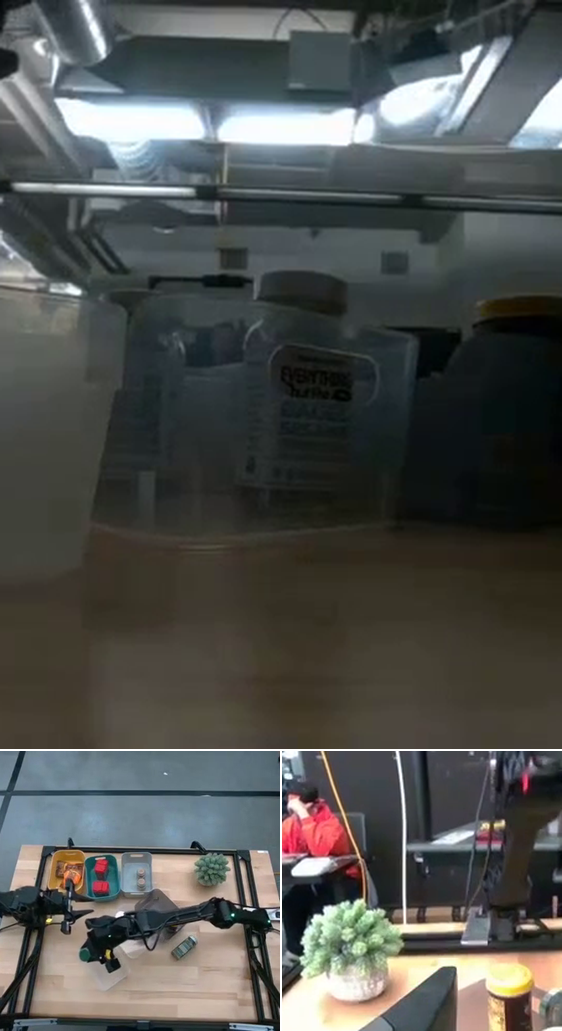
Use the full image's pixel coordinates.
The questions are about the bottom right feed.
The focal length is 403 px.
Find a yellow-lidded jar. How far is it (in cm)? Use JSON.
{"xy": [508, 1015], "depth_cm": 40.9}
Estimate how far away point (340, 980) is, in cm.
58.0
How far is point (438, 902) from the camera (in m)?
1.210
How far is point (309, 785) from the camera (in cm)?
241.2
